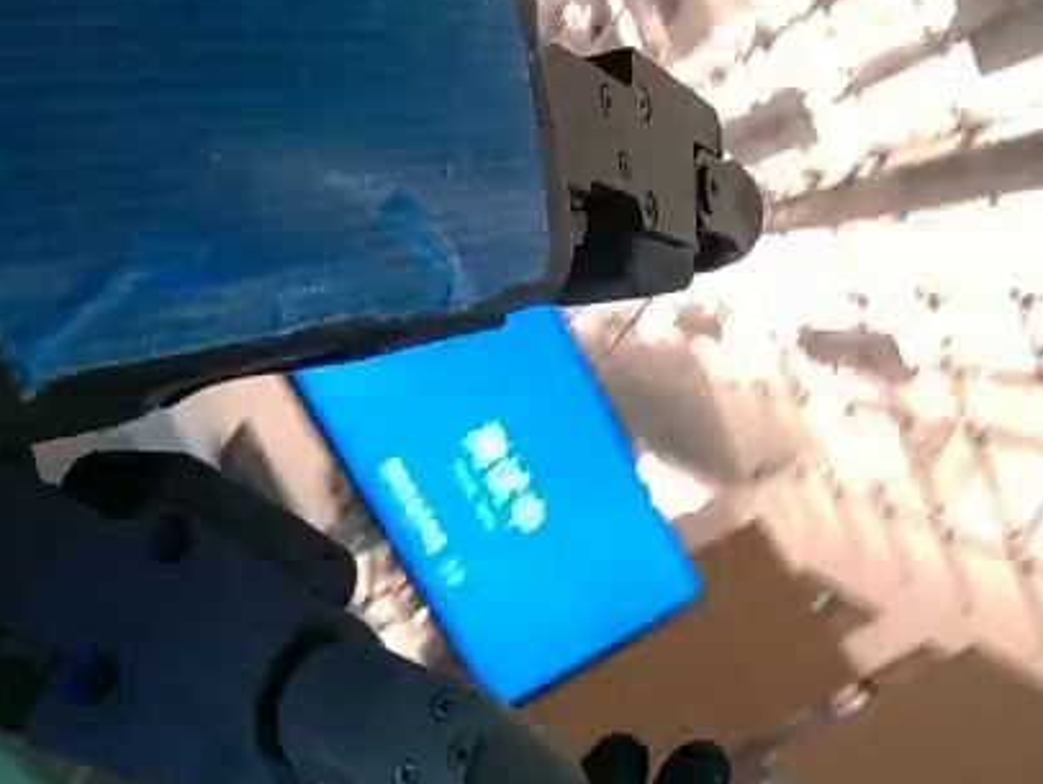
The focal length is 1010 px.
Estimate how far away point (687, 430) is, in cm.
565.8
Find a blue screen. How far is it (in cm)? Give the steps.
Pixel: (509, 505)
Edge pixels: (392, 549), (615, 417)
Span in the image = sqrt((615 - 392)^2 + (549 - 417)^2) = 259 px
Actual span ≈ 33.2 cm
Depth = focal length * actual span / span in the image = 1010 * 33.2 / 259 = 129.5 cm
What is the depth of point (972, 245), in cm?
352.2
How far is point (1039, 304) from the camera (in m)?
3.313
